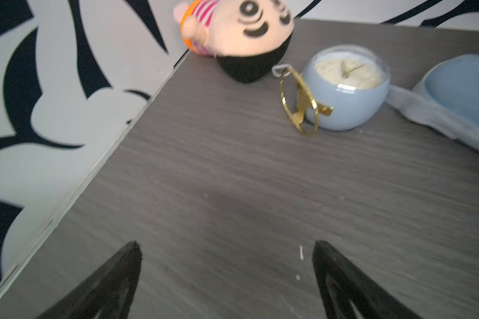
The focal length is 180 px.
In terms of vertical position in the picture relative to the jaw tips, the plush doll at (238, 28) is further up.
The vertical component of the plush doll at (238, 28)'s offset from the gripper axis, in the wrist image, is 112 mm up.
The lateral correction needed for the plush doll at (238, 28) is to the right.
